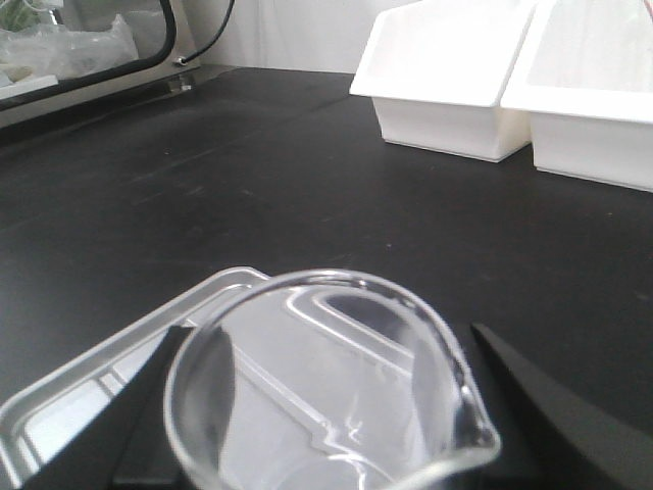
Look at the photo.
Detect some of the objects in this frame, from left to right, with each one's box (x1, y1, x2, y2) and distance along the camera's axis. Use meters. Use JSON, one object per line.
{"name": "clear plastic bag", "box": [0, 14, 139, 80], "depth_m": 0.859}
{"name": "gray tray", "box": [0, 267, 268, 488], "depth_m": 0.224}
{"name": "white plastic bin", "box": [350, 0, 534, 161], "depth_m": 0.500}
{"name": "white plastic bin", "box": [502, 0, 653, 191], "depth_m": 0.368}

